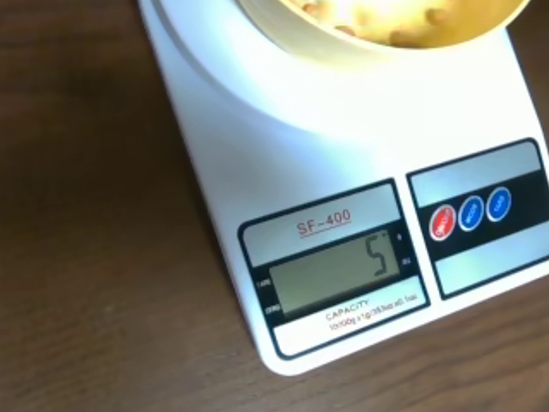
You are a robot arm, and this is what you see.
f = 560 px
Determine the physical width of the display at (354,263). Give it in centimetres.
1.8 centimetres
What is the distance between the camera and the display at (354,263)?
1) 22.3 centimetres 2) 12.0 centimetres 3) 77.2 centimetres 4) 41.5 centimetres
1) 22.3 centimetres
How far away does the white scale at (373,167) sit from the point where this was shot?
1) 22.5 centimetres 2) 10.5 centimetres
1) 22.5 centimetres
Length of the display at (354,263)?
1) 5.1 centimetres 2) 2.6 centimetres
1) 5.1 centimetres
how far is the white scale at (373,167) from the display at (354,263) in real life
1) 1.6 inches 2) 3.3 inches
1) 1.6 inches
